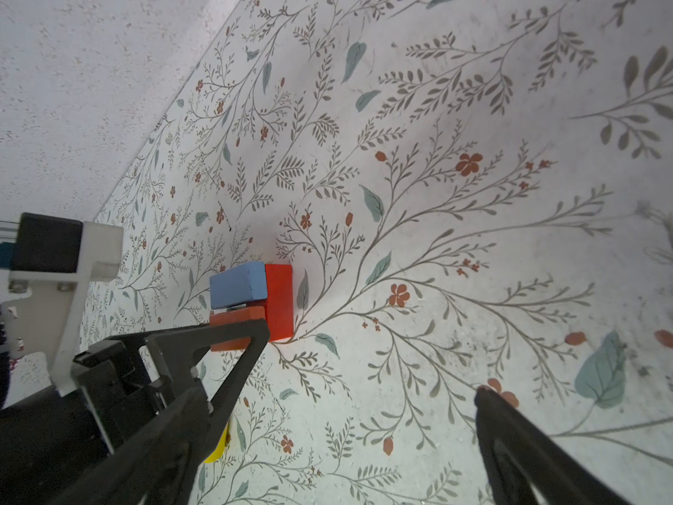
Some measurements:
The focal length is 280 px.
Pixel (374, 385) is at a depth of 20.2 cm.
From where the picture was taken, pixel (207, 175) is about 36.7 cm away.
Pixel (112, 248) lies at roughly 17.3 cm from the camera.
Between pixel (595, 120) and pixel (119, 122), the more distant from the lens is pixel (119, 122).
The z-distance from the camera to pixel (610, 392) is 12.8 cm.
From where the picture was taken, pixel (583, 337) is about 13.4 cm away.
